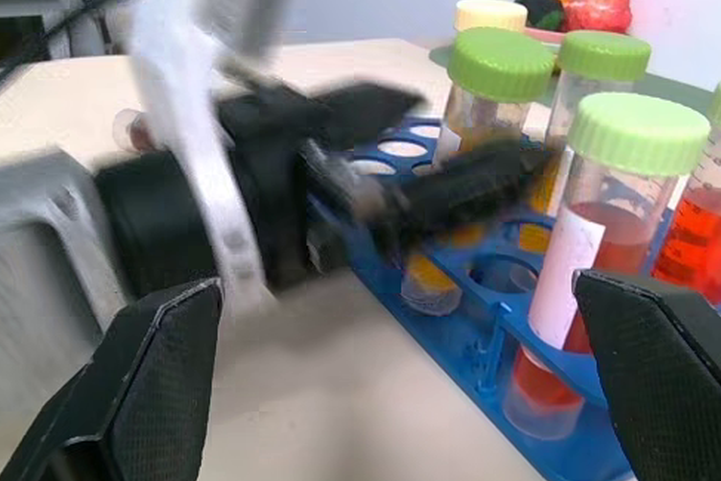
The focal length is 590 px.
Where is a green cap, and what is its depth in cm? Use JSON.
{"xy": [647, 136], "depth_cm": 14.9}
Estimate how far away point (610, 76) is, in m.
0.226
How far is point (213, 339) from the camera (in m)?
0.098
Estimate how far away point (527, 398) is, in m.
0.206
